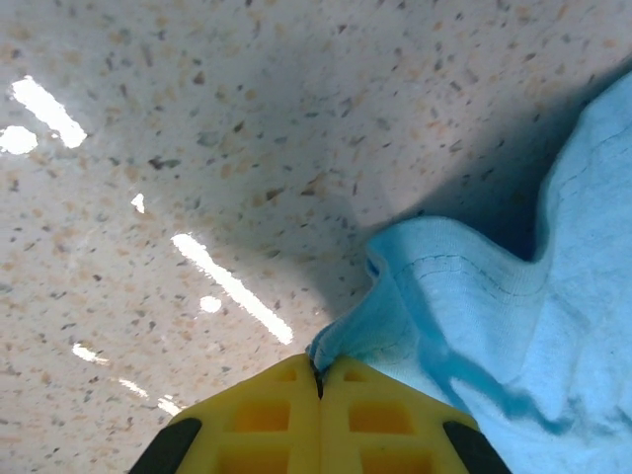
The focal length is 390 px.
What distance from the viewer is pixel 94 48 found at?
0.074 m

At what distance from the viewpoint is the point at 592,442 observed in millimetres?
172

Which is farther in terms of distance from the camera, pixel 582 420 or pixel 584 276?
pixel 582 420

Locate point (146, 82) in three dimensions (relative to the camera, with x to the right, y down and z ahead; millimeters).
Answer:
(-35, -32, 78)

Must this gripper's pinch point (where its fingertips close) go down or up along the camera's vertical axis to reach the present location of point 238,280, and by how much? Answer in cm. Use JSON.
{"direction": "up", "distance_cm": 2.2}

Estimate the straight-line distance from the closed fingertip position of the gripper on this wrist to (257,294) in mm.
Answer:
30

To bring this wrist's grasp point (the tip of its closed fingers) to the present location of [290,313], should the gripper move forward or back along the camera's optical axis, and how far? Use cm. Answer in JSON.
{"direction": "forward", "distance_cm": 2.3}

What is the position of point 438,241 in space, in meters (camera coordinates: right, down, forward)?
(0.034, 0.001, 0.106)

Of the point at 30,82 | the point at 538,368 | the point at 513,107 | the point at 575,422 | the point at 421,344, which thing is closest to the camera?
the point at 30,82

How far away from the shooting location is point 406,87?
8.8cm

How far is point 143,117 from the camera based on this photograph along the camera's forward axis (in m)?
0.081

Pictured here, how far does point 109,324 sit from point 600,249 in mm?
149

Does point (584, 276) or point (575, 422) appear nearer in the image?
point (584, 276)

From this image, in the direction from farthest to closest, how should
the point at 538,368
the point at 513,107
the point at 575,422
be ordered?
1. the point at 575,422
2. the point at 538,368
3. the point at 513,107

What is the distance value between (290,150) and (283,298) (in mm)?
44

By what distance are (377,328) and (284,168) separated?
48 mm

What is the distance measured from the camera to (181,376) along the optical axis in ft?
0.396

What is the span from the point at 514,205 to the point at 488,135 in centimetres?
2.5

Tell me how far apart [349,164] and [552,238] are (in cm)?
6.6

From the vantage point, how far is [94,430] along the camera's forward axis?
0.126 metres

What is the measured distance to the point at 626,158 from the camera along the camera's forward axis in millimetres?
106

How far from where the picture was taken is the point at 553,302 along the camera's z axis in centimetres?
12.6

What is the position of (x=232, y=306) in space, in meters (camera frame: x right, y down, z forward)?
(-0.024, 0.020, 0.110)

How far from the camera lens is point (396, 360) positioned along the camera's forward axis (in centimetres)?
11.0

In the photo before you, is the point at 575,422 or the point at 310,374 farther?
the point at 575,422

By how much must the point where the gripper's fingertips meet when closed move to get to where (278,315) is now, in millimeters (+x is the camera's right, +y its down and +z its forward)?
(-12, -11, 22)
